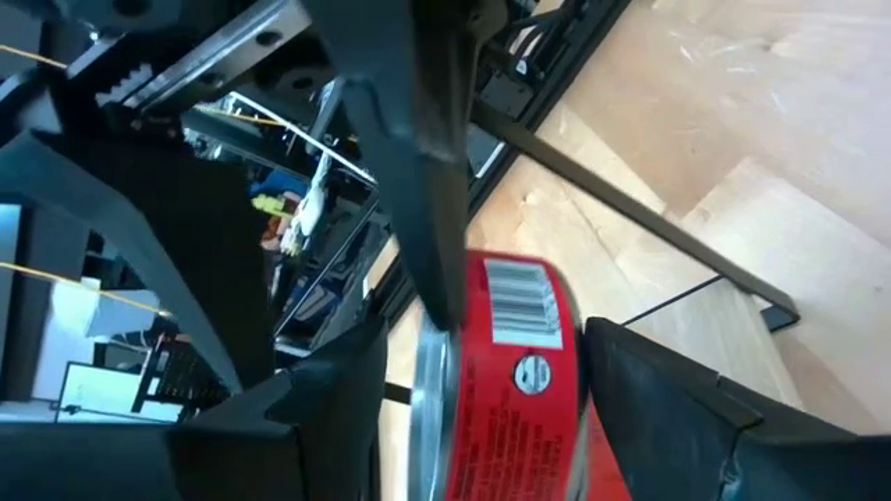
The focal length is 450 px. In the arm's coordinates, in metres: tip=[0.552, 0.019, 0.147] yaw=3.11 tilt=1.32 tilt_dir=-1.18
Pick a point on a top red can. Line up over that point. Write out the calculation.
Top red can: pixel (508, 390)
Where the gripper would land: (820, 446)
Error right in the picture ≈ 0.008 m, ignoring height (the point only appears left of the landing spot because of the viewpoint)
Error up in the picture ≈ -0.018 m, ignoring height (the point only appears above the landing spot because of the viewpoint)
Picture right, in the arm's axes = (cos(yaw), sin(yaw)) = (cos(3.11), sin(3.11)) = (-1.000, 0.032)
Picture up, in the arm's axes = (-sin(yaw), cos(yaw)) = (-0.032, -1.000)
Move = error right · picture right + error up · picture up = 0.008 · (-1.000, 0.032) + (-0.018) · (-0.032, -1.000) = (-0.007, 0.018) m
Goal = tip + move = (0.552, 0.019) + (-0.007, 0.018) = (0.545, 0.037) m
Distance to move = √((-0.007)² + 0.018²) = 0.019 m
Lined up to begin with (within 0.02 m)? 0.019 < 0.02, so yes
